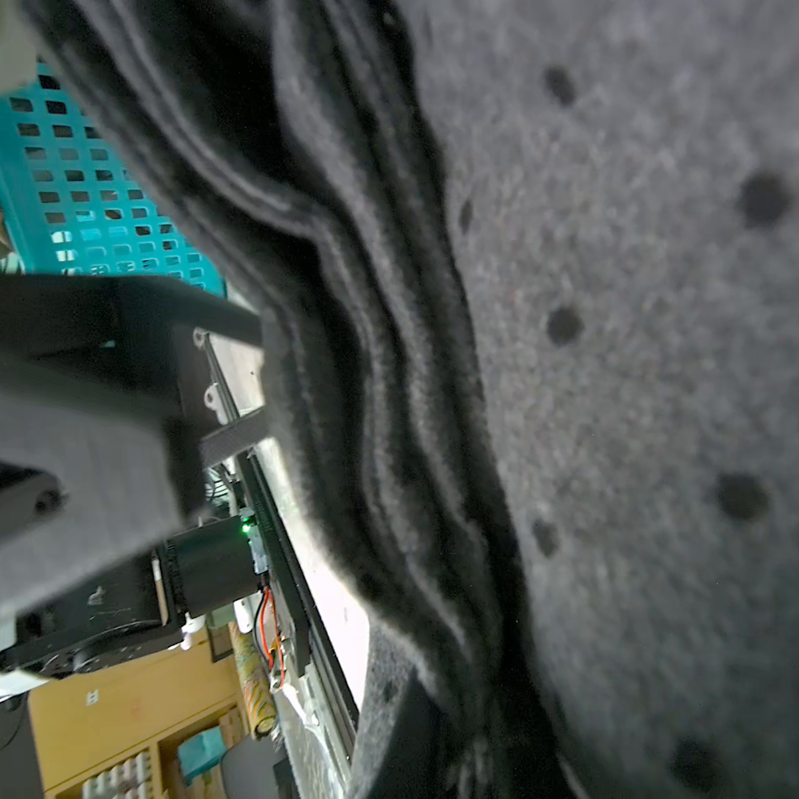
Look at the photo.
Sideways and up-down adjustment to point the claw at the teal basket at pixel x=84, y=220 in millimetres? -> 225mm left / 57mm up.
What advance is still needed to bring the fingertips level with the teal basket in millimetres? -> 217mm.
